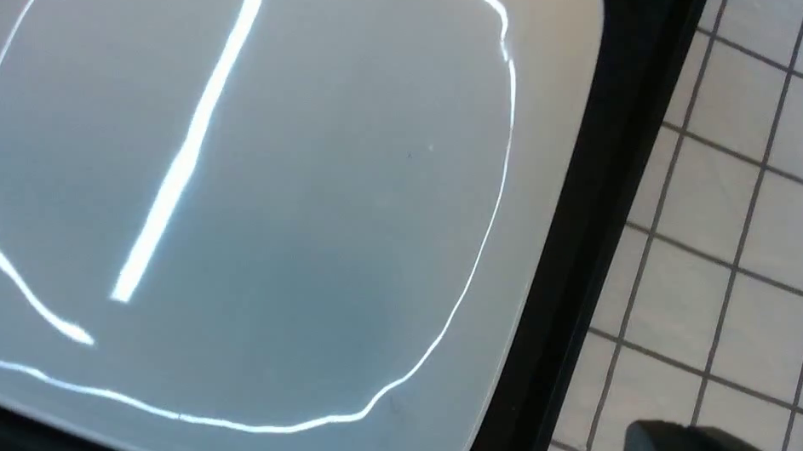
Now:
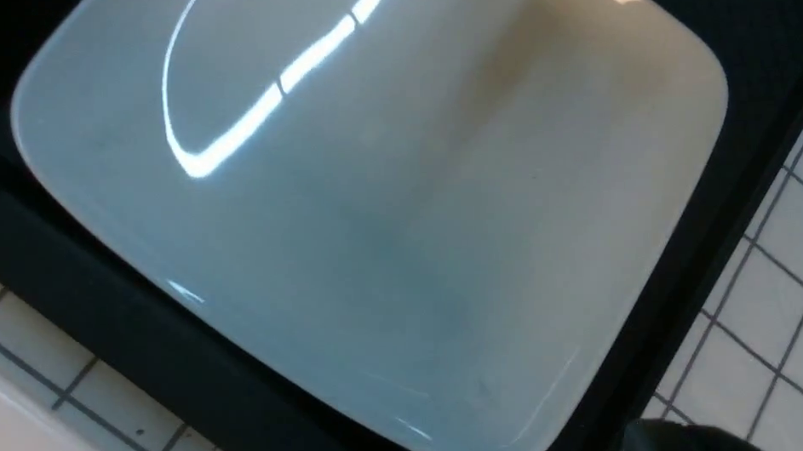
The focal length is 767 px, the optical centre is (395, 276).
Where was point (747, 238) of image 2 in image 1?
[669, 130]
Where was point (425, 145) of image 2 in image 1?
[278, 157]
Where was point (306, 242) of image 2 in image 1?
[180, 306]
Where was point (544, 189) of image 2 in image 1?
[422, 160]
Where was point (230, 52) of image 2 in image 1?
[35, 129]
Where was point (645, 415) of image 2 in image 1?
[598, 361]
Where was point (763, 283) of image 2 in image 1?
[698, 175]
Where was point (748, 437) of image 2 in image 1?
[718, 348]
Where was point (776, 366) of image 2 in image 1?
[732, 261]
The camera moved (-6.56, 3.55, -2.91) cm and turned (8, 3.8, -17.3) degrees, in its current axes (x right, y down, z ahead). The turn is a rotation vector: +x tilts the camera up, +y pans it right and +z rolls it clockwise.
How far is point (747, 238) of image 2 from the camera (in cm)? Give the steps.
Match in image 1: (669, 130)
Lens distortion: small
With the camera's turn undone = (669, 130) rotated by (-8, -3.8, 17.3) degrees = (625, 317)
Disparity in x = 625 - 747 = -122 px
Pixels from centre = 625 - 395 = 230 px
Depth = (focal length × move right - pixels from centre × move ahead) / disparity = (767 × (-6.56) - 230 × (-2.91)) / (-122) = (-5031.52 - (-669.3)) / (-122) = -4362.22 / (-122) = 35.8 cm
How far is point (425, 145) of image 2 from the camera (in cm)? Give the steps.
Match in image 1: (278, 157)
Lens distortion: small
With the camera's turn undone = (278, 157) rotated by (-8, -3.8, 17.3) degrees = (253, 226)
Disparity in x = 253 - 425 = -172 px
Pixels from centre = 253 - 395 = -142 px
Depth = (focal length × move right - pixels from centre × move ahead) / disparity = (767 × (-6.56) - (-142) × (-2.91)) / (-172) = (-5031.52 - 413.22) / (-172) = -5444.74 / (-172) = 31.7 cm
